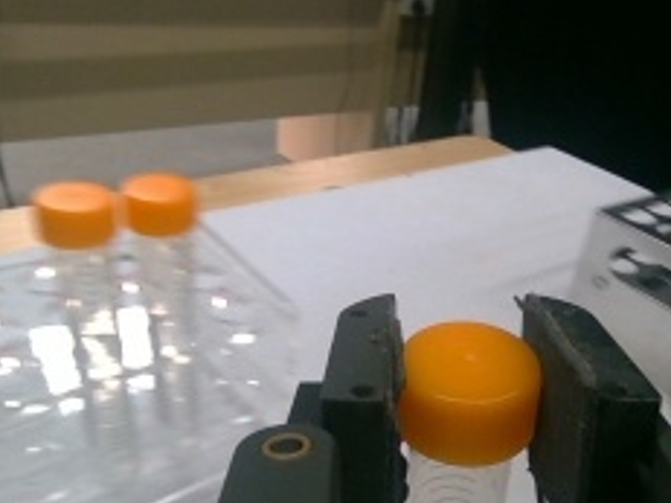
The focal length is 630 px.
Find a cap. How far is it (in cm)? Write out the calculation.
Location: (158, 193)
Edges: (123, 203), (196, 203)
Size in the image = 196 − 123 = 73 px
Actual size ≈ 2.0 cm
Depth = focal length × actual size / size in the image = 630 × 2.0 / 73 = 17.3 cm
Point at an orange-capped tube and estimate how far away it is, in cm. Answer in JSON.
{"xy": [469, 399], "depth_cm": 9.2}
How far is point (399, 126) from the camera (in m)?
1.910
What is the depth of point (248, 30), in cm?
153.2
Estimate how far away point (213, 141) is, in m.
2.453
